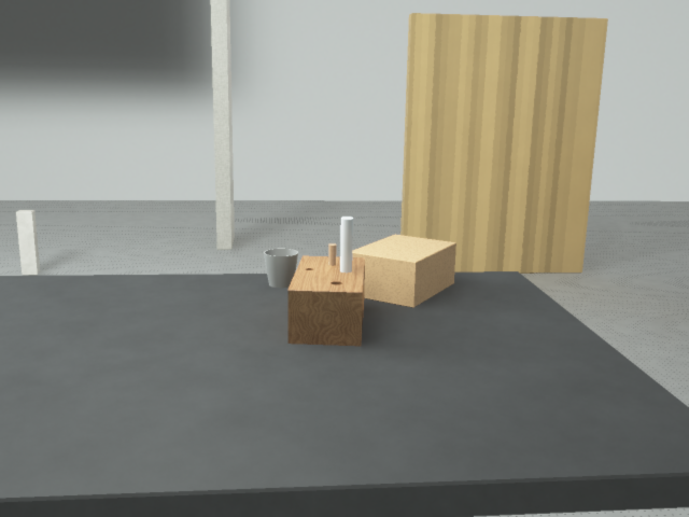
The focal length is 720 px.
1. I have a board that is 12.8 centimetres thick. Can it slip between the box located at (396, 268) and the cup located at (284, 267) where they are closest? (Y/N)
N
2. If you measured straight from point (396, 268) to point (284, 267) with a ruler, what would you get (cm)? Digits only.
16.1
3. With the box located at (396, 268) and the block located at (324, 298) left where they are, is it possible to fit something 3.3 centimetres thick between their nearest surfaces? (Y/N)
N
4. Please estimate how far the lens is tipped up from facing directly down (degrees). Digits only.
76
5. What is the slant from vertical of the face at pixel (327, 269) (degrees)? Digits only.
88
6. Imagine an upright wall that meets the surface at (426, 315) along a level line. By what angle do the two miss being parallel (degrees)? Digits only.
90
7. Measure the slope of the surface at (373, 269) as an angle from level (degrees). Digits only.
90
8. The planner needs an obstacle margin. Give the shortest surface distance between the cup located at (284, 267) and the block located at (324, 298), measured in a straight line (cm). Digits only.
6.1
